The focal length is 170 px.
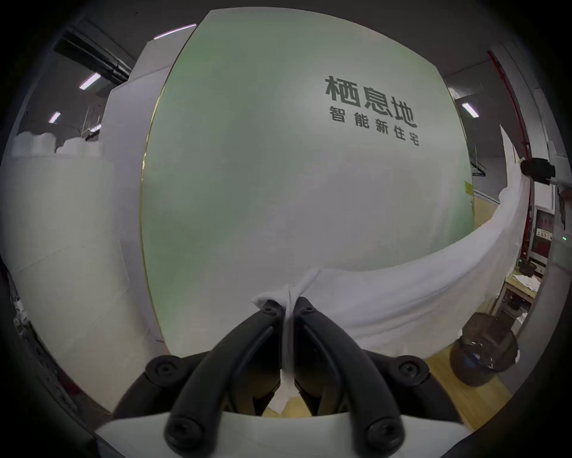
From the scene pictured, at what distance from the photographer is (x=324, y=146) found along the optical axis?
0.326 m

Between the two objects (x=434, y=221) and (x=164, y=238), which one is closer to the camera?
(x=164, y=238)

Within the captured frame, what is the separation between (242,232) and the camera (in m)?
0.319

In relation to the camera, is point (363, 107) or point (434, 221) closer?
point (363, 107)

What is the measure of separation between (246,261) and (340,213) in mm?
214

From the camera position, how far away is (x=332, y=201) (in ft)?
1.108

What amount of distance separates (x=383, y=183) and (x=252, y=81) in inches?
15.44

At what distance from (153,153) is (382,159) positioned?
53.2 cm

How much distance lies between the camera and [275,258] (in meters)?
0.332

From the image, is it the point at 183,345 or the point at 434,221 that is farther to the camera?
the point at 434,221

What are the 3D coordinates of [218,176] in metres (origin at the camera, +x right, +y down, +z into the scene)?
(-0.132, -0.102, 0.303)

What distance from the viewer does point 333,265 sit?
0.350 metres

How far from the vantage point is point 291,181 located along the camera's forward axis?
323 millimetres

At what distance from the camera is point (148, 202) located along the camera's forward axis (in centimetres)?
28.2

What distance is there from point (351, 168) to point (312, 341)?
353 mm

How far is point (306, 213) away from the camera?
0.333m

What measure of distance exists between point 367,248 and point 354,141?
0.810 ft

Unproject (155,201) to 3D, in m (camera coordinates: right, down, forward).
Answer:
(-0.275, -0.060, 0.285)

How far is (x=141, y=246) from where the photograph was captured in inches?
11.34

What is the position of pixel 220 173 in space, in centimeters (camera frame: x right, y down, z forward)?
(-12.8, -10.8, 30.3)

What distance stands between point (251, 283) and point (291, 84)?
46.0 cm
